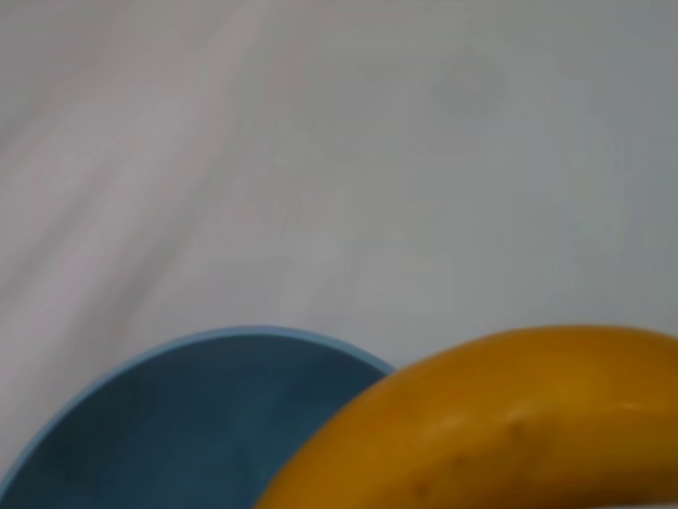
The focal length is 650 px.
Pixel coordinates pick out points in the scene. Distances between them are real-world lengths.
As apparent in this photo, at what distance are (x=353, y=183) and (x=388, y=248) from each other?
35 mm

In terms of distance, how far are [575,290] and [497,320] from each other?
1.33 inches

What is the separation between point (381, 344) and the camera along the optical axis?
0.844ft

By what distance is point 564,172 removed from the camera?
0.925 ft

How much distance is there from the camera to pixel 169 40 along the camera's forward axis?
13.07 inches

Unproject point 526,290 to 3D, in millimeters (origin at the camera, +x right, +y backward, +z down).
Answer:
(75, -261, 14)

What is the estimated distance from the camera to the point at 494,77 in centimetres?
30.4

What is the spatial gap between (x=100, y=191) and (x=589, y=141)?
0.219 m

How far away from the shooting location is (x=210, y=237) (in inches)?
11.34

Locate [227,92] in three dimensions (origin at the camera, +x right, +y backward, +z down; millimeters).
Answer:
(-53, -316, -78)

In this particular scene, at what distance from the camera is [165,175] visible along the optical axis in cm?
30.2

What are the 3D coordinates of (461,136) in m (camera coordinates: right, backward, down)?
(0.055, -0.294, -0.053)

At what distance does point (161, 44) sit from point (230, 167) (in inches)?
3.21

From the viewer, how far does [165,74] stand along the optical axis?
12.76 inches

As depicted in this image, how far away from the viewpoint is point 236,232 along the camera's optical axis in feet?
0.944

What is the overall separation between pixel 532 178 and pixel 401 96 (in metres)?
0.071

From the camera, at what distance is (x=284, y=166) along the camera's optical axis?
0.975ft

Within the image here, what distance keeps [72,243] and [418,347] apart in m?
0.157
